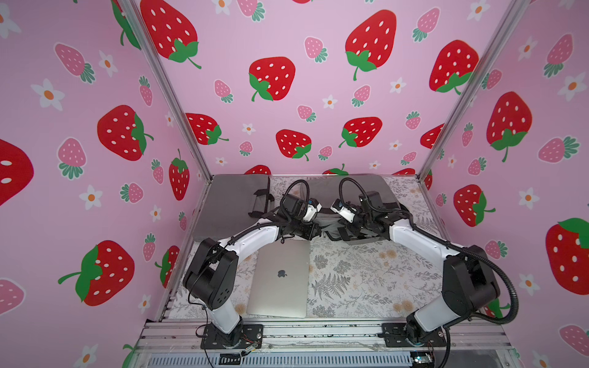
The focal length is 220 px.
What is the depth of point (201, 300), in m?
0.512
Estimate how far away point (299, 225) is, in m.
0.763
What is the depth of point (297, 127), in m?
1.044
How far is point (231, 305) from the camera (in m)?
0.590
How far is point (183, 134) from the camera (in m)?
1.021
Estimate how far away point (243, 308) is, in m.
0.818
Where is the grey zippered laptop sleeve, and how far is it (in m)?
(230, 201), 1.097 m
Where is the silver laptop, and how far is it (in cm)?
(279, 287), 86.8 cm
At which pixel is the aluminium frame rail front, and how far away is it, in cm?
(164, 337), 76.6 cm
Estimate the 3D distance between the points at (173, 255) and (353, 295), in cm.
76.0
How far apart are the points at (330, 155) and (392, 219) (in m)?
0.608
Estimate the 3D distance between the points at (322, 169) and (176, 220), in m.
0.763
